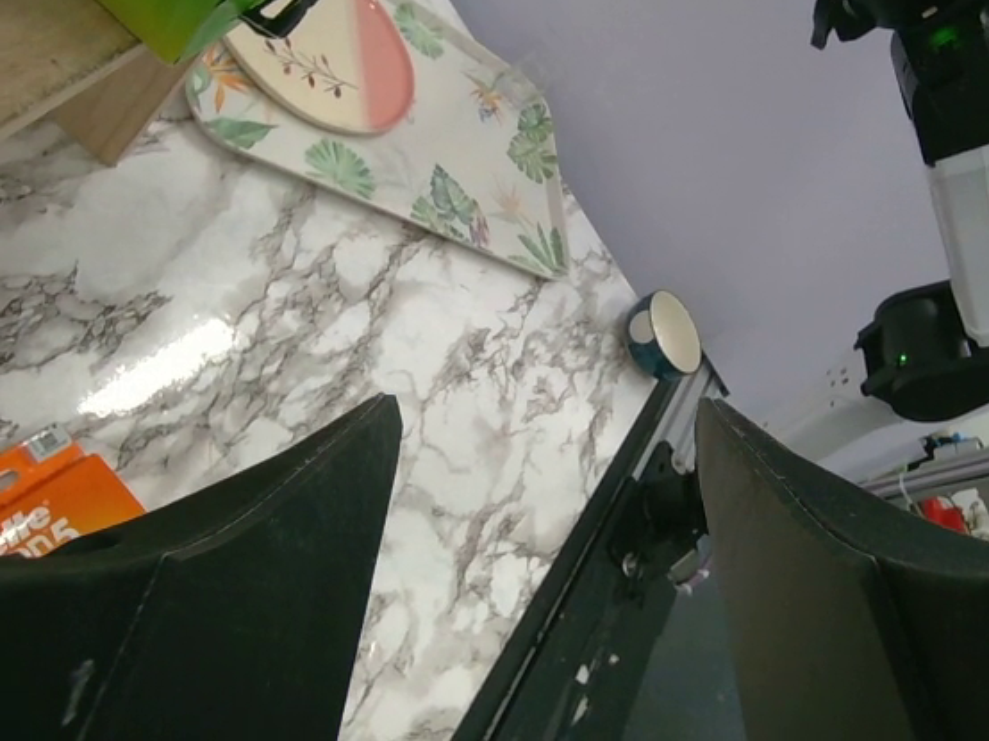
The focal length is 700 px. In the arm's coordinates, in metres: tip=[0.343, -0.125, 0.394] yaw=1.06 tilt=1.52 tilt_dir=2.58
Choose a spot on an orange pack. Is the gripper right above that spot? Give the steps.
Orange pack: at (61, 493)
Where the gripper would land: (32, 650)
Error right in the image ≈ -0.023 m, after correcting for the viewing angle (in raw pixels, the point is right of the landing spot)
Error up in the image ≈ 0.071 m
Image right, in the arm's axes = (cos(yaw), sin(yaw)) = (cos(1.06), sin(1.06)) = (0.489, 0.872)
Image up, in the arm's axes = (-sin(yaw), cos(yaw)) = (-0.872, 0.489)
Move = error right × image right + error up × image up = -0.023 × (0.489, 0.872) + 0.071 × (-0.872, 0.489) = (-0.073, 0.015) m
Goal = tip + move = (0.343, -0.125) + (-0.073, 0.015) = (0.270, -0.110) m
Length of the move = √((-0.073)² + 0.015²) = 0.075 m
Lined up (within 0.02 m)? 0.075 ≥ 0.02, so no
